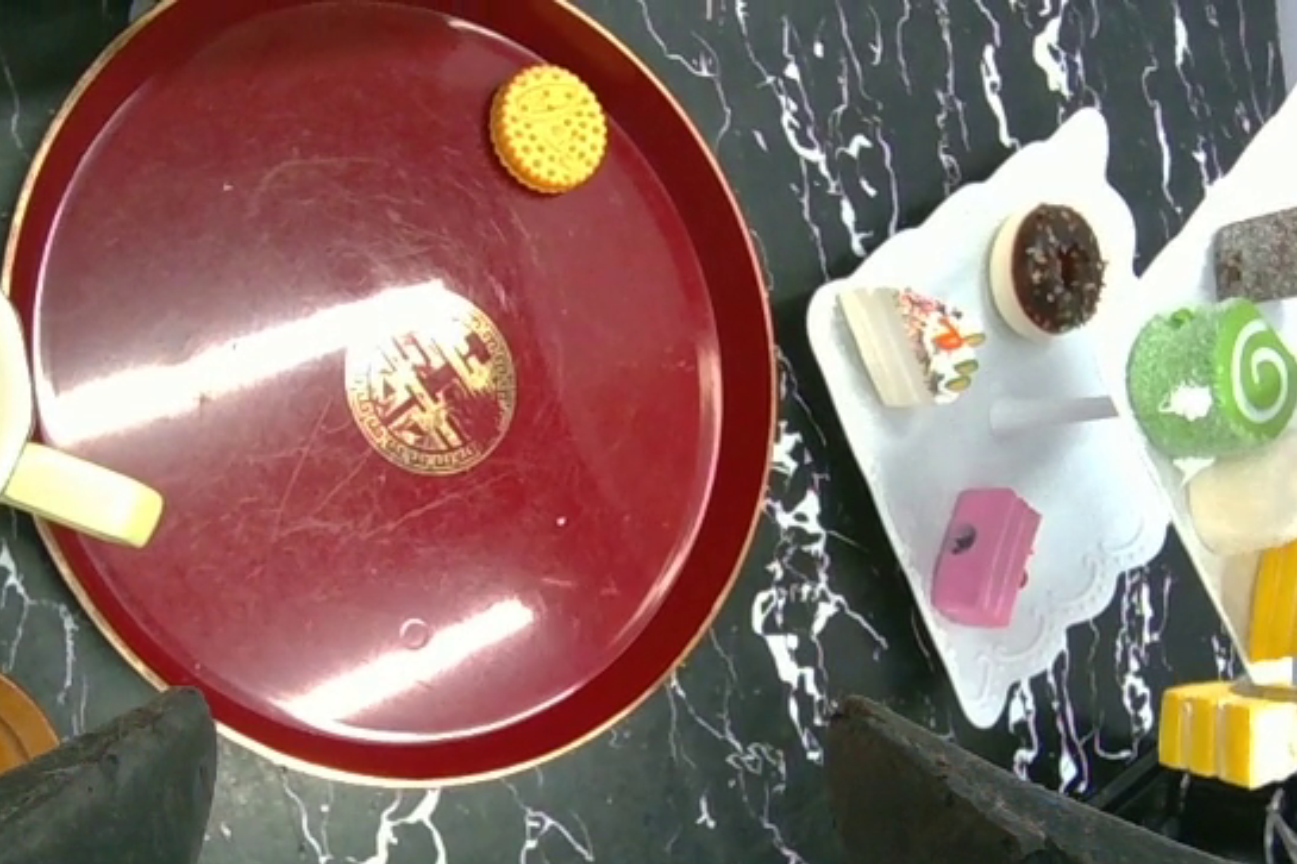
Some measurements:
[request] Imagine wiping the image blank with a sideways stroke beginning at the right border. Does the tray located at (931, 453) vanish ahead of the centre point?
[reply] yes
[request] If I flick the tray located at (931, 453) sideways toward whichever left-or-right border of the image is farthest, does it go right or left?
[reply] left
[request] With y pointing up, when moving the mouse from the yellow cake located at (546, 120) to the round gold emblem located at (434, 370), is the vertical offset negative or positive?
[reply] negative
